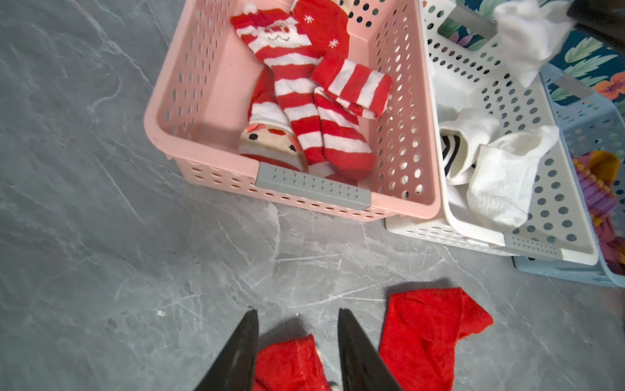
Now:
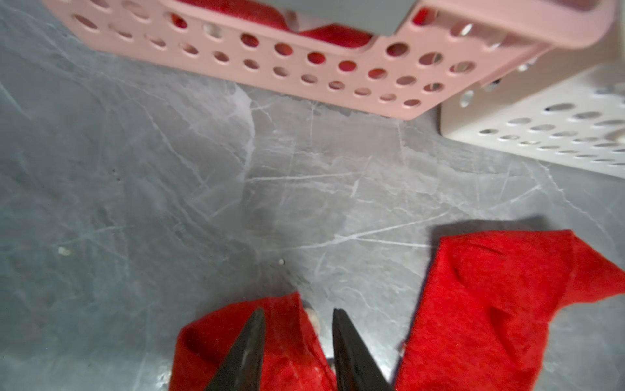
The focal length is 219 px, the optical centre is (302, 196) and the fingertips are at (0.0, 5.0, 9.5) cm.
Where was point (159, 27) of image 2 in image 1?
[243, 183]
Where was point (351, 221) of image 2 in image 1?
[338, 285]
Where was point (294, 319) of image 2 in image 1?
[310, 353]
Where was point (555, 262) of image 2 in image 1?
[453, 307]
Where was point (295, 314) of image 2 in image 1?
[309, 349]
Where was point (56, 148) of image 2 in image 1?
[160, 243]
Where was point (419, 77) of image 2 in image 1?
[371, 210]
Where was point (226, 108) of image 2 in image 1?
[263, 215]
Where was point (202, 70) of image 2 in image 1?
[252, 195]
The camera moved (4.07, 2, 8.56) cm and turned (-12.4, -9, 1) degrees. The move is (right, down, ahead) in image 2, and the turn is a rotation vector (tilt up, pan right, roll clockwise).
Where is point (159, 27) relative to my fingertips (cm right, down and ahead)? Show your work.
In image 1: (243, 183)
Lens distortion: small
Without the rotation = (243, 183) rotated by (12.4, 9, -1) degrees = (277, 136)
Parallax in x = 277 - 159 = 118 px
Pixels from centre = 277 - 302 = -25 px
Depth = (focal length * move right - pixels from centre * move ahead) / parallax = (219 * 4.07 - (-25) * 8.56) / 118 = (891.33 - (-214)) / 118 = 1105.33 / 118 = 9.4 cm
Right of the camera ≈ -6.2 cm
Down from the camera ≈ -6.9 cm
Offset = (right, down, depth) - fingertips = (-6.2, -6.9, 9.4) - (0.0, 5.0, 9.5) = (-6.2, -11.9, -0.1) cm
Would the fingertips close on that exact spot? no
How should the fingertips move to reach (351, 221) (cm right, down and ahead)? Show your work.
In image 1: (338, 285)
Lens distortion: small
Without the rotation = (338, 285) rotated by (12.4, 9, -1) degrees = (372, 235)
Parallax in x = 372 - 351 = 21 px
Pixels from centre = 372 - 302 = 70 px
Depth = (focal length * move right - pixels from centre * move ahead) / parallax = (219 * 4.07 - 70 * 8.56) / 21 = (891.33 - 599.2) / 21 = 292.13 / 21 = 13.9 cm
Right of the camera = (x - centre x) * depth / focal length = (351 - 302) * 13.9 / 219 = 3.1 cm
Down from the camera = (y - centre y) * depth / focal length = (221 - 196) * 13.9 / 219 = 1.6 cm
Offset = (right, down, depth) - fingertips = (3.1, 1.6, 13.9) - (0.0, 5.0, 9.5) = (3.1, -3.4, 4.4) cm
Would the fingertips close on that exact spot? no
